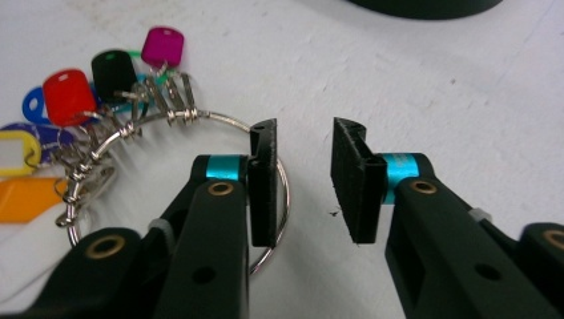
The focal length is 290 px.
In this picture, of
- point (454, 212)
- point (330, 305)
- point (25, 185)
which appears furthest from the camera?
point (25, 185)

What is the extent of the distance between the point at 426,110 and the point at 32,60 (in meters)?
0.24

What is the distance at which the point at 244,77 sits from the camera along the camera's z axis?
16.9 cm

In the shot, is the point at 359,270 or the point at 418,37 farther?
the point at 418,37

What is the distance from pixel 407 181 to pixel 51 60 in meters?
0.22

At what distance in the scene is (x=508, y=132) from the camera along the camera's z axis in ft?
0.47

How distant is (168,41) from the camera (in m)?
0.17

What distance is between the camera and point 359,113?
0.15 m

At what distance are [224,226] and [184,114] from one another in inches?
3.68

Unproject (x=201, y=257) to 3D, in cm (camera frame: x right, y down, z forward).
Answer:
(-1.5, 1.9, 5.6)

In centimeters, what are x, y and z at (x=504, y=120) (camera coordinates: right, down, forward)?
(11.5, -2.1, 14.8)

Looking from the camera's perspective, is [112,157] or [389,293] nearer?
[389,293]

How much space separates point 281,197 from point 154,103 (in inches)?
3.21

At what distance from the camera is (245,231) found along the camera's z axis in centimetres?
6.4

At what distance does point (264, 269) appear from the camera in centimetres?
11.5

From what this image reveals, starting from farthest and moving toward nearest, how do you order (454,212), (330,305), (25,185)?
(25,185)
(330,305)
(454,212)

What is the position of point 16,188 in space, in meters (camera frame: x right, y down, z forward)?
(-0.119, 0.013, 0.129)

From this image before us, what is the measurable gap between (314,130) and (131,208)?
0.311 feet

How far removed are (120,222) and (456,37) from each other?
0.715ft

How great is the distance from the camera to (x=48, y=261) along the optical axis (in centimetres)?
11.9

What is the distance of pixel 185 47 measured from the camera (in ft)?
0.61

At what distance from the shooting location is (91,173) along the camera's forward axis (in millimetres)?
129

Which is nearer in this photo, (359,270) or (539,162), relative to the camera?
(359,270)
